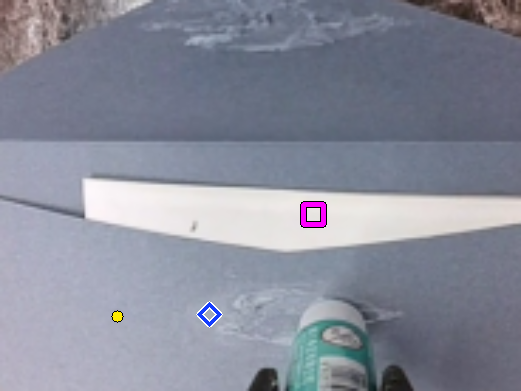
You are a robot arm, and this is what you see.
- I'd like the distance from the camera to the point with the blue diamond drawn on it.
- 0.13 m
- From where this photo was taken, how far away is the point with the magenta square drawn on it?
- 0.12 m
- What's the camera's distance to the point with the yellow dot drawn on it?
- 0.14 m
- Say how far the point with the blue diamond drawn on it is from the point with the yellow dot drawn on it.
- 0.03 m
